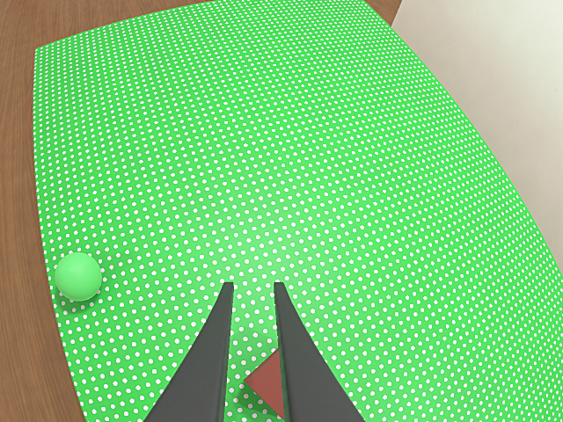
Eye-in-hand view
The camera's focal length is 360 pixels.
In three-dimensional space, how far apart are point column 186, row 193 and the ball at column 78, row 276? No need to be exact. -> 125 millimetres.
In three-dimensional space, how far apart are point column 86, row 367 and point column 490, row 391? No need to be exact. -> 365 millimetres.
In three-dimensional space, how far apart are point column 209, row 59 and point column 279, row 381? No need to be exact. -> 360 millimetres.
